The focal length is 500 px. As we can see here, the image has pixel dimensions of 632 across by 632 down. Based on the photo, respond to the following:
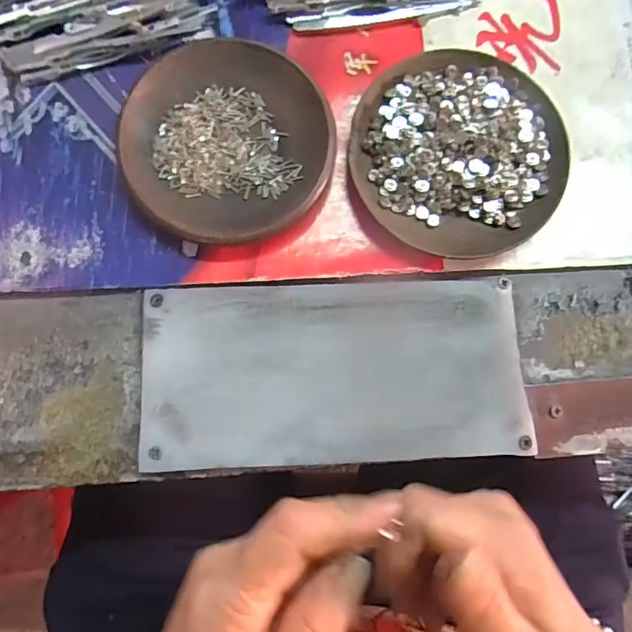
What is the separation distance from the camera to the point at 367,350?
26.0 cm

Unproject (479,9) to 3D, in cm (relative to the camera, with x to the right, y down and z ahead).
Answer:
(9.7, -18.2, 29.3)

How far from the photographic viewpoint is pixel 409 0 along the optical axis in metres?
0.288

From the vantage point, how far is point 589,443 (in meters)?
0.260

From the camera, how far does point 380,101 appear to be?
27.4 cm

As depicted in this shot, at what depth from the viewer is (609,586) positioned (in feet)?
1.188

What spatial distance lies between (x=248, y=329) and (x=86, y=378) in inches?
3.59

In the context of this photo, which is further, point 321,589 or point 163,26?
point 163,26

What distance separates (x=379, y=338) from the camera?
0.857 ft

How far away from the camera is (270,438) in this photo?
0.254 metres

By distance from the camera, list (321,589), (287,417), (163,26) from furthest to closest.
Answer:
(163,26), (287,417), (321,589)

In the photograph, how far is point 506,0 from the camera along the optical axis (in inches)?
11.62

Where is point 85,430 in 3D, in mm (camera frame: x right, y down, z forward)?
(-121, 60, 261)

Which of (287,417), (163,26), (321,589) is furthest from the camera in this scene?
(163,26)

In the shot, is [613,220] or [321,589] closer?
[321,589]

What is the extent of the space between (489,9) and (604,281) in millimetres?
174

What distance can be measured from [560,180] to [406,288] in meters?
0.102

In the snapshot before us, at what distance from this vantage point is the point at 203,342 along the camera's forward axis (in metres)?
0.258

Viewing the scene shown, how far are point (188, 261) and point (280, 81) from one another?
0.113m

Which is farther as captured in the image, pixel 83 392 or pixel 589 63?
pixel 589 63

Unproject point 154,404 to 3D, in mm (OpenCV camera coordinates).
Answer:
(-83, 45, 254)

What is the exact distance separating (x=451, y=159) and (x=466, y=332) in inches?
3.63

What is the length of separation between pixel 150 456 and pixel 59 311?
93 millimetres
